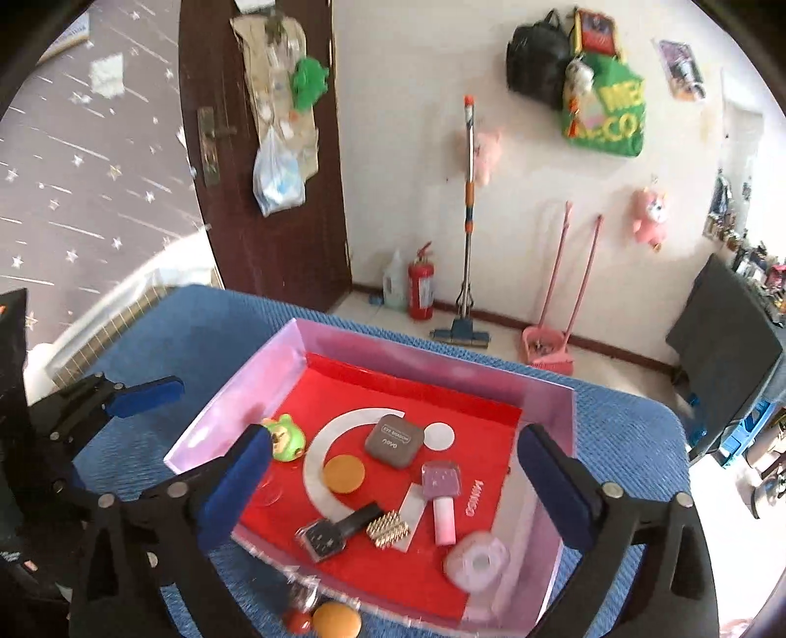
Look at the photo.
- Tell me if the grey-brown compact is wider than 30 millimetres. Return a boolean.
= True
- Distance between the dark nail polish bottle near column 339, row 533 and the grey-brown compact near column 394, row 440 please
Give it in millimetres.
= 101
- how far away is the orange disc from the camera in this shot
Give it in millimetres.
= 248
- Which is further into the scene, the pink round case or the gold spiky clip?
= gold spiky clip
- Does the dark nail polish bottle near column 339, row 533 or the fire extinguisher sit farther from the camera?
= fire extinguisher
